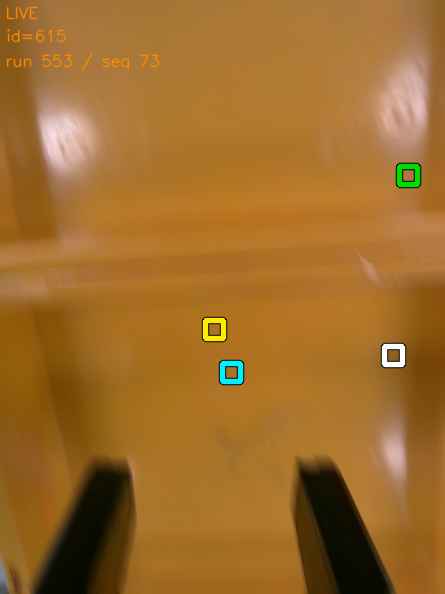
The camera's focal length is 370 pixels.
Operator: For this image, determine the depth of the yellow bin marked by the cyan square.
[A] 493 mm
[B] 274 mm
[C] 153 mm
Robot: B
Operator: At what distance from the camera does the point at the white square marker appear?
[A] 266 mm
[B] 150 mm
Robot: A
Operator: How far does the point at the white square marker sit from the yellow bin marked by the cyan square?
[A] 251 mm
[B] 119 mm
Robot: B
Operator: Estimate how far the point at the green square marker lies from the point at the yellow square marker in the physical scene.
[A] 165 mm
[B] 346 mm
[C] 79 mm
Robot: A
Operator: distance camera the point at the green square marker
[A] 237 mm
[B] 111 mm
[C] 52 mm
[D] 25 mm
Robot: A
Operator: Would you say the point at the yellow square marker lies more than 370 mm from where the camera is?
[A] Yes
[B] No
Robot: B
